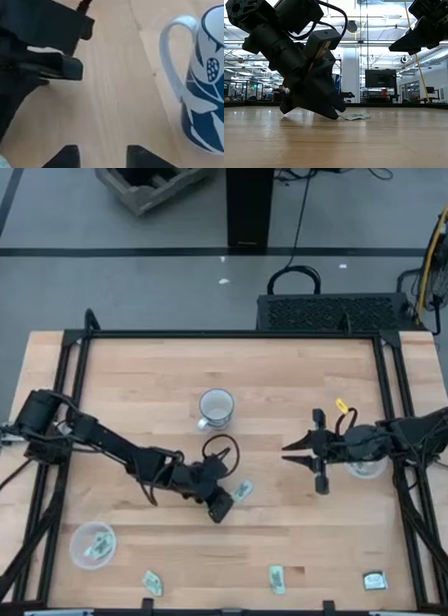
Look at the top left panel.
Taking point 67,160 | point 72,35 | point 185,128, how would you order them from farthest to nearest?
point 185,128 → point 72,35 → point 67,160

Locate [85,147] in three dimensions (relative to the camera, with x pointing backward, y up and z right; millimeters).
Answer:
(-292, -54, -23)

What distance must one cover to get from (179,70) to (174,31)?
0.084 m

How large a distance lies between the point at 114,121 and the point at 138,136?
0.027m

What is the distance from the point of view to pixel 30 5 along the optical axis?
0.746 ft

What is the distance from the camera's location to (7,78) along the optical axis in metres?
0.276

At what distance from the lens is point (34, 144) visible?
11.30 inches

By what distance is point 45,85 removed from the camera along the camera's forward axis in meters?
0.346

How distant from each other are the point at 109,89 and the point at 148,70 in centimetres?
5.7

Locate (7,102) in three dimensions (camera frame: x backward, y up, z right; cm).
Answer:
(-27.1, -1.5, -8.5)

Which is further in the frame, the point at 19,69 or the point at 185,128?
the point at 185,128

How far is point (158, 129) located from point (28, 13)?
162 millimetres

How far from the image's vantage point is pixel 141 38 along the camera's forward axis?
0.438 m

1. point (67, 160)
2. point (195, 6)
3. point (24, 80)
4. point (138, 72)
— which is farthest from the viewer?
point (195, 6)

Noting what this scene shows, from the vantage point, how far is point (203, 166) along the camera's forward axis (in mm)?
294

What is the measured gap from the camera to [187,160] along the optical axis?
296 millimetres

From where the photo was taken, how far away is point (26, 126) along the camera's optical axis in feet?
0.986

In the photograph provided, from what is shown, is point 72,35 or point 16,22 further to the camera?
point 72,35

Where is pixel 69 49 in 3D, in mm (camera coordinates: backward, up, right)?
(-255, 26, -32)

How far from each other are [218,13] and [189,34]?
174 mm

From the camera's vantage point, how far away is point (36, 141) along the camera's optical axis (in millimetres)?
288

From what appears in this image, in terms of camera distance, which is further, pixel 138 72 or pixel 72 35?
pixel 138 72

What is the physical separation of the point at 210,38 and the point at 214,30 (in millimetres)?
32
